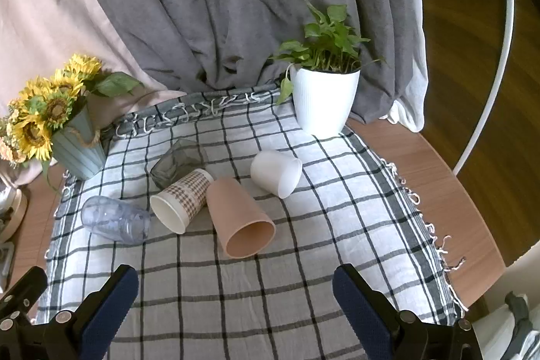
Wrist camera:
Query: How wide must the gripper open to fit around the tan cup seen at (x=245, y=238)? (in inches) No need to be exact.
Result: About 3in.
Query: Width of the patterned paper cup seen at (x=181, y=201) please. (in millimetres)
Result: 59mm or so.
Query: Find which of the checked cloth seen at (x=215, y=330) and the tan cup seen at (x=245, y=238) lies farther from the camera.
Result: The tan cup, it's more distant.
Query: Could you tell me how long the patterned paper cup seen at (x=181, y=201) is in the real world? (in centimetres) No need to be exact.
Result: Roughly 11cm.
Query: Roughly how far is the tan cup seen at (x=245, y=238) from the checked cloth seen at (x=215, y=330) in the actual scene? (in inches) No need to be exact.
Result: Roughly 6in.
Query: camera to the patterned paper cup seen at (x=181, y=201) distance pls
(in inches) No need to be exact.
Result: Around 13in.
